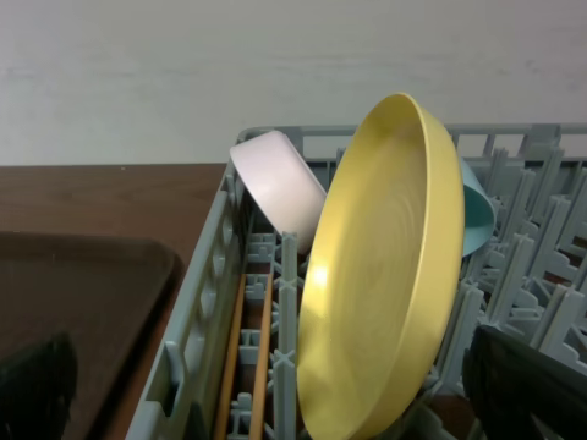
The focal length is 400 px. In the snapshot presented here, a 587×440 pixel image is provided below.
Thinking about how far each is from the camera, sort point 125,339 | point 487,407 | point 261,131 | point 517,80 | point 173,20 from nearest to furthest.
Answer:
point 487,407 → point 125,339 → point 261,131 → point 173,20 → point 517,80

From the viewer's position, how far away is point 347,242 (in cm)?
29.1

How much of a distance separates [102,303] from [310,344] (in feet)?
0.638

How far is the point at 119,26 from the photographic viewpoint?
50.8cm

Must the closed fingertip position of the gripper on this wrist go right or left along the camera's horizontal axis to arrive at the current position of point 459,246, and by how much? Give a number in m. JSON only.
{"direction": "right", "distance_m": 0.063}

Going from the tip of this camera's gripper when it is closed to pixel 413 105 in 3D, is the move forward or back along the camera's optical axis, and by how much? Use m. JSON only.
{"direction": "forward", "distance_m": 0.083}

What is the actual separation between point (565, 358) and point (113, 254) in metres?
0.397

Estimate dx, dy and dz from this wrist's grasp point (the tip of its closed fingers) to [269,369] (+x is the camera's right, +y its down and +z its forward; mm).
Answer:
(-10, 71, 185)

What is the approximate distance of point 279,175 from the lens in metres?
0.310

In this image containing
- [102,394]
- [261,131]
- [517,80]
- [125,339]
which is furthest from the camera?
[517,80]

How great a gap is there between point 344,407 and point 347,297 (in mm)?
76

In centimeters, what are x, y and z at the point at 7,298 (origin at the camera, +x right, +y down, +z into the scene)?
(-26.3, 7.3, 34.5)

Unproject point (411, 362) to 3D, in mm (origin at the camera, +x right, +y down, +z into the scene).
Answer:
(39, 48, 136)

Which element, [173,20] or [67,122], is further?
[67,122]

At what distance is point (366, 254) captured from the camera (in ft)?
0.878

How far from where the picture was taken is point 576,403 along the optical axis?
0.065 metres

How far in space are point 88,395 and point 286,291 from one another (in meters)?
0.163

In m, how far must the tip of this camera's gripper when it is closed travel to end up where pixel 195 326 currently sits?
0.143

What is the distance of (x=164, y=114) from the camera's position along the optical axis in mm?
569

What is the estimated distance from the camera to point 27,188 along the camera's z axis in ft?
1.763

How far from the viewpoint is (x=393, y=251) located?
236 mm

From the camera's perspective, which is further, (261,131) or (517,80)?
(517,80)

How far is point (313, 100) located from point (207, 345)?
41.8cm

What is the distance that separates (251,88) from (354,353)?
1.374ft

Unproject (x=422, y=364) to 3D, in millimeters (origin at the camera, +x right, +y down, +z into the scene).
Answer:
(43, 49, 137)

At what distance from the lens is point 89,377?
278 millimetres

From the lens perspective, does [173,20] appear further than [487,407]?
Yes
